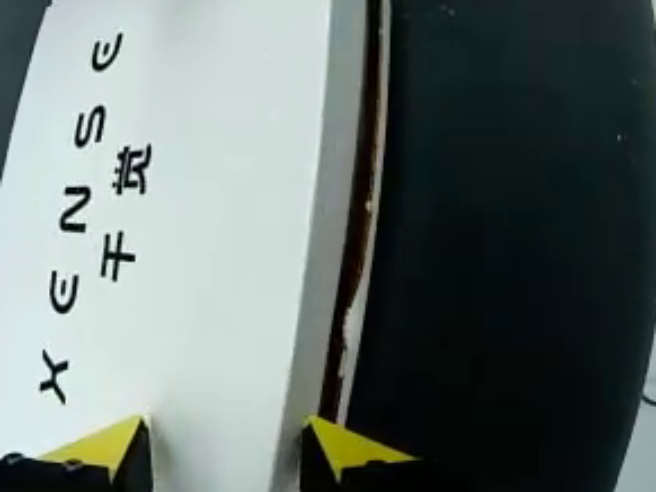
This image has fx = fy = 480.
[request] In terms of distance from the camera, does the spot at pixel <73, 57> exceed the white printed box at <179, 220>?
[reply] Yes.
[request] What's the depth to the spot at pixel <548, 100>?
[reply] ~147 mm.
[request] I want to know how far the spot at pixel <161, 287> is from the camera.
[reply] ~109 mm.
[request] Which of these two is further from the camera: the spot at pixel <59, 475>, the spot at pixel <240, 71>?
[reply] The spot at pixel <240, 71>.
